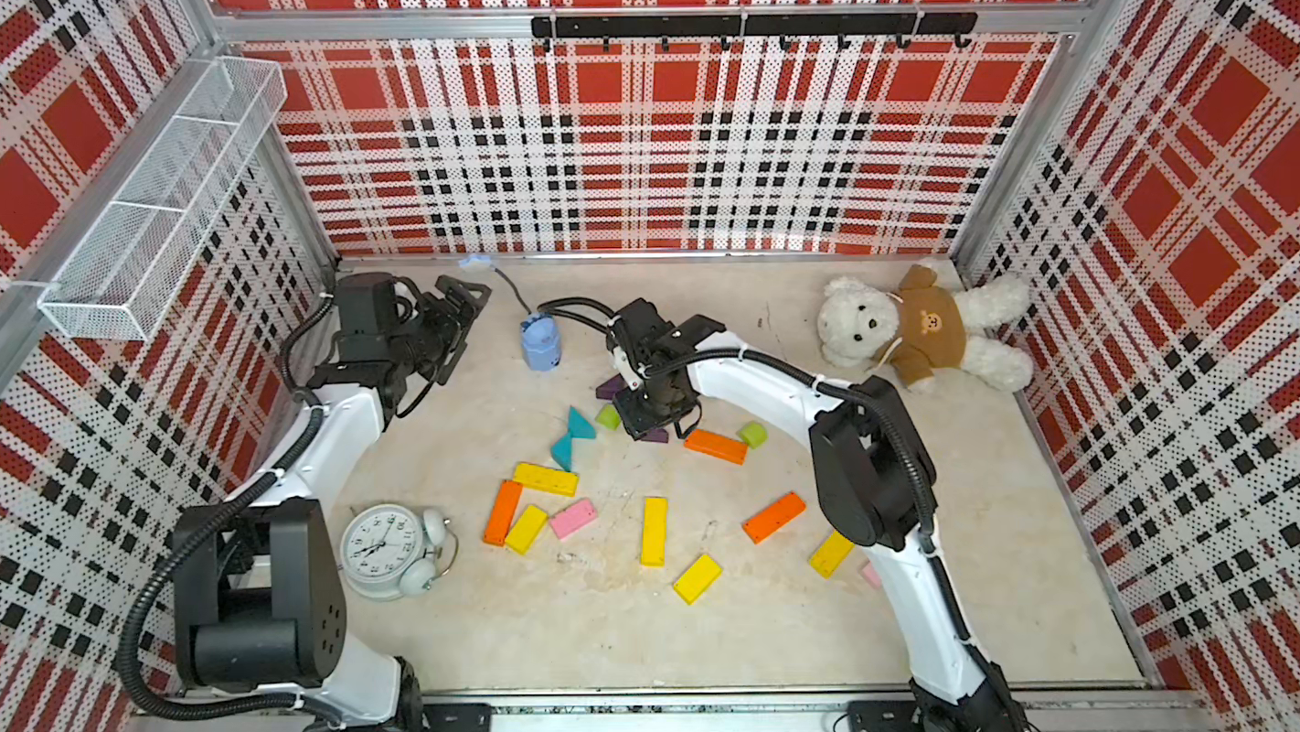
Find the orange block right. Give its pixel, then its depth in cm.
(764, 522), 90.8 cm
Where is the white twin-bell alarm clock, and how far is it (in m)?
(394, 554), 0.847 m
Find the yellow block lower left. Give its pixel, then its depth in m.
(531, 522), 0.909 m
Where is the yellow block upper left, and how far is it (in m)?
(558, 482), 0.942 m
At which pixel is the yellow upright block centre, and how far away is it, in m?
(655, 552), 0.881 m
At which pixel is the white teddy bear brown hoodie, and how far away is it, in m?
(862, 326), 1.030 m
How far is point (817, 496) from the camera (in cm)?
60.8
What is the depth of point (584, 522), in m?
0.91
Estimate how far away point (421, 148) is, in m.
1.10
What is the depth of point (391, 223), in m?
1.22
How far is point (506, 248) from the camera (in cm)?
127.9
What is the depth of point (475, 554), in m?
0.90
